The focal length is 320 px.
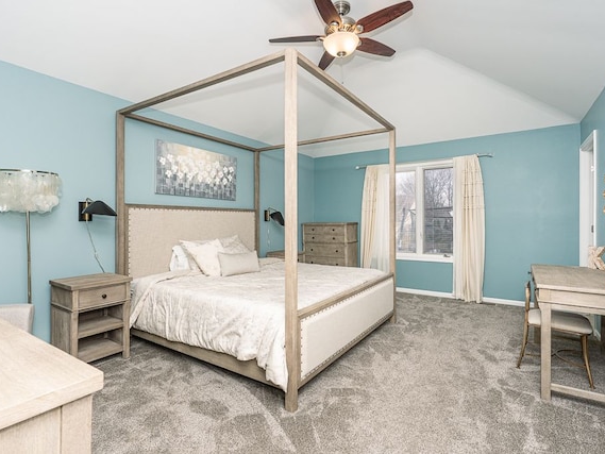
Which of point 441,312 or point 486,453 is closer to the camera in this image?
point 486,453

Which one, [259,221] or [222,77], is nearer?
[222,77]

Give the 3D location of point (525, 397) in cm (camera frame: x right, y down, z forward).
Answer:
(150, 114, 215)

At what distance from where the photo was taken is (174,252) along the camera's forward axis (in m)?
3.56

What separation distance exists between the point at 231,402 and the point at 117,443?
2.12ft

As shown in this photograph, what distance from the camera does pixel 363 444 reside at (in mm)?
1715

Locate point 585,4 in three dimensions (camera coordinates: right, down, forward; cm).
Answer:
(187, -147, 210)

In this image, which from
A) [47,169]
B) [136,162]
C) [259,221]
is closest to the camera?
[47,169]

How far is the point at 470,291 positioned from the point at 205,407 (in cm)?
401

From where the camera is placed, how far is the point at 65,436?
67cm

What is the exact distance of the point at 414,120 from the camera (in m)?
4.78

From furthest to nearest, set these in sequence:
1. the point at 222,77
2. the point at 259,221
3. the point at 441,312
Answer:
1. the point at 259,221
2. the point at 441,312
3. the point at 222,77

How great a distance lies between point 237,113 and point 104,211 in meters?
2.13

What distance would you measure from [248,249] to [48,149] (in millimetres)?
2271

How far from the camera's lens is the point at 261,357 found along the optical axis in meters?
2.15

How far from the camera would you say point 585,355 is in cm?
225

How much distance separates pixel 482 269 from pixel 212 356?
154 inches

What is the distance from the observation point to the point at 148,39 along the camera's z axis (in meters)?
2.79

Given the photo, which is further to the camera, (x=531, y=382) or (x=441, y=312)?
(x=441, y=312)

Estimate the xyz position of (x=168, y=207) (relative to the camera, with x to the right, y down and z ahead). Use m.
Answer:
(-1.46, -0.21, 3.56)

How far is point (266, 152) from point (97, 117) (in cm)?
244

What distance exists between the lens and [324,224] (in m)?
5.38

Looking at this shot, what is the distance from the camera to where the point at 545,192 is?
4250mm
